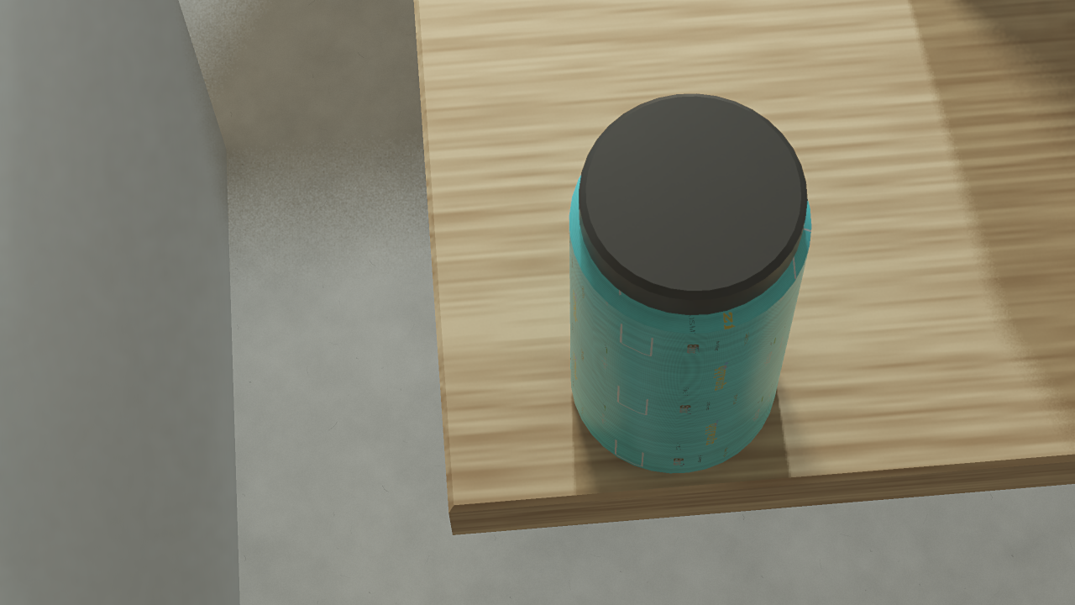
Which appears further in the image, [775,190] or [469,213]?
[469,213]

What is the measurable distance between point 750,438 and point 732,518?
81.5 centimetres

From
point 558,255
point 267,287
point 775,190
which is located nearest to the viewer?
point 775,190

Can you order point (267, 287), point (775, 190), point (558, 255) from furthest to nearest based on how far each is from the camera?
point (267, 287)
point (558, 255)
point (775, 190)

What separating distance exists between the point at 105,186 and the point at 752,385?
533 mm

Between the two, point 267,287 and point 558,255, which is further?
point 267,287

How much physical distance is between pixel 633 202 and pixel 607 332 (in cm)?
4.8

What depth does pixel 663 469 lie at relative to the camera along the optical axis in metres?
0.761

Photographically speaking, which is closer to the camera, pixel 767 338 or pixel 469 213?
pixel 767 338

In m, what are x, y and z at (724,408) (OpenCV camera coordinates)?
(0.059, 0.034, 0.713)

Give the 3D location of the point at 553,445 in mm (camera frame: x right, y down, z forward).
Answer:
(6, 49, 775)

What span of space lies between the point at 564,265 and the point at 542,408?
5.5 centimetres

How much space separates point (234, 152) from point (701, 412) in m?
1.024

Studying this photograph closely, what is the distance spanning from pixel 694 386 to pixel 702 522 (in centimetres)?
89.2

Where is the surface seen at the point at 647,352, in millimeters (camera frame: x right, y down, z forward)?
(32, 15, 667)

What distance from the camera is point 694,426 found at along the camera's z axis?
0.721m

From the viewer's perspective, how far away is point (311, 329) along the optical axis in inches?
64.13

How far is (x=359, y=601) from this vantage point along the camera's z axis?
1.550 m

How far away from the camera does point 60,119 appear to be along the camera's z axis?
1040mm

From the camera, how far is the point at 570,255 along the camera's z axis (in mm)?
671

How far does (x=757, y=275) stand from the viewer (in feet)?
2.076

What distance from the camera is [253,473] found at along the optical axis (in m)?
1.587

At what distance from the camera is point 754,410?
736 mm
